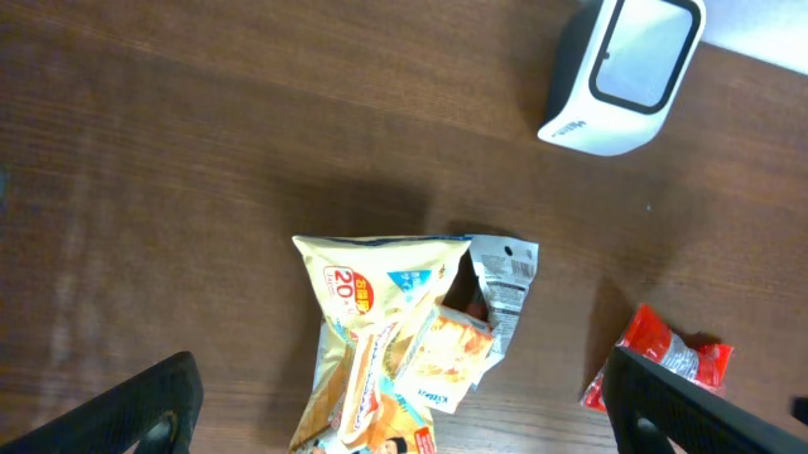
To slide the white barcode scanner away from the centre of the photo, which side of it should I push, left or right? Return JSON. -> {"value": "left"}
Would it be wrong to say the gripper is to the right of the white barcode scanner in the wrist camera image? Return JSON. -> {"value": "yes"}
